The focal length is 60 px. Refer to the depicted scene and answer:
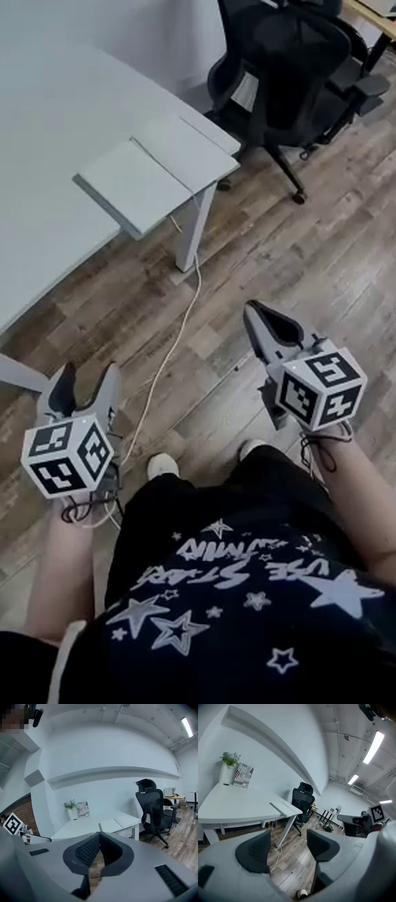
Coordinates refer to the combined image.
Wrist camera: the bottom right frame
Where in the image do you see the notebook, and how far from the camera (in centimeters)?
(284, 807), 52.9 centimeters

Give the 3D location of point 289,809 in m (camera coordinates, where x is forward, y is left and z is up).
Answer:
(0.533, 0.073, -0.059)

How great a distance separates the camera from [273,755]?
0.647 metres

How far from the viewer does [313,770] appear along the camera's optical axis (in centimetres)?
149.0

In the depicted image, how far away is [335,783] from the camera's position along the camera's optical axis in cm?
439.2

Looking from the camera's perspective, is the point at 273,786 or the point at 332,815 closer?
the point at 273,786

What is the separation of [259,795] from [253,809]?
32.0 centimetres

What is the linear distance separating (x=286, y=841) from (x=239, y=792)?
1143mm

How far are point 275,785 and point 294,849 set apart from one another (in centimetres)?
123.7

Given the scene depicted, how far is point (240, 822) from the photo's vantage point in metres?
0.184

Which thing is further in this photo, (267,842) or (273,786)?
(273,786)

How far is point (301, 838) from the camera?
132.2 centimetres

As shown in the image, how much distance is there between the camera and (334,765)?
2705 millimetres

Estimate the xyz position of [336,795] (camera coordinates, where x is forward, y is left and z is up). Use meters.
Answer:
(4.289, -3.197, 0.559)

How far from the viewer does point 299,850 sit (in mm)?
975

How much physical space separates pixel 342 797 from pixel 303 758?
4715mm

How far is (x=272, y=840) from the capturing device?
0.920 m

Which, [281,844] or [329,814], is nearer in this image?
[281,844]
